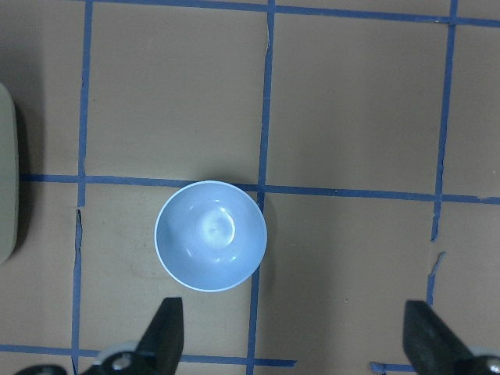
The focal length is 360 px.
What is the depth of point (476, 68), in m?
0.485
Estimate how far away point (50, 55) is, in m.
0.484
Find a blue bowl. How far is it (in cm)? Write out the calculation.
Position in the image: (211, 232)
Edges: (155, 236), (266, 236)
Apparent span = 266 - 155 = 111 px
Actual span ~ 13.8 cm
Depth = focal length * actual span / apparent span = 360 * 13.8 / 111 = 44.8 cm
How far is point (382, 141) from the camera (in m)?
0.490
